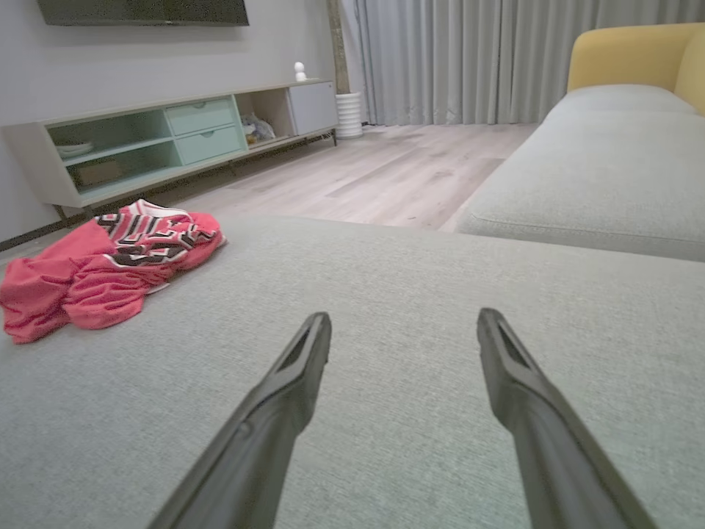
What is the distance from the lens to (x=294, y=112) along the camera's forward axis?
2767mm

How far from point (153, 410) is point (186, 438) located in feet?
0.132

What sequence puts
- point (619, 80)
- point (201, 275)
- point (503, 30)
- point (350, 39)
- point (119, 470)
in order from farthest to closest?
point (350, 39) > point (503, 30) > point (619, 80) > point (201, 275) > point (119, 470)

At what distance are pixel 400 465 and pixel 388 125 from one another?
421.1 cm

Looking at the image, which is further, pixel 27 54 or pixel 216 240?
pixel 27 54

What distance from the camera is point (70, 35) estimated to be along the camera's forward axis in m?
1.945

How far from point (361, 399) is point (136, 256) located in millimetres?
289

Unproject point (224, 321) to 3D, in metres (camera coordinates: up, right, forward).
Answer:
(-0.048, -0.105, 0.313)

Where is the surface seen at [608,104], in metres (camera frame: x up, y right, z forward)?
(0.626, 0.990, 1.323)

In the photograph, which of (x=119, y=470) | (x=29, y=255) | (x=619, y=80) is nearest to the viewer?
(x=119, y=470)

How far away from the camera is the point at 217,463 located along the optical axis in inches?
2.44

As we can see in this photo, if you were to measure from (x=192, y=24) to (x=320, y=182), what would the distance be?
1216 millimetres

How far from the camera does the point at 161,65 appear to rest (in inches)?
91.27

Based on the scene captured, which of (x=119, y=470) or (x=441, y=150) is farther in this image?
(x=441, y=150)

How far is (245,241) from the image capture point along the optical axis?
0.484m

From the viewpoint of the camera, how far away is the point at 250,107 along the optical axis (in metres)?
2.838

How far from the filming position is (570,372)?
0.194 meters

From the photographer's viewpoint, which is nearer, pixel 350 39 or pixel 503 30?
pixel 503 30

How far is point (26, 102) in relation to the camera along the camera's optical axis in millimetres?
1850

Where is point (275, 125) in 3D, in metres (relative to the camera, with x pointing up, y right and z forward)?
(1.029, -0.559, 2.867)

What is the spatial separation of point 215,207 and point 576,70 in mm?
2376

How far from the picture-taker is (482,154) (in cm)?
237.4

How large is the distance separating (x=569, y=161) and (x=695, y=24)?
230.9 cm
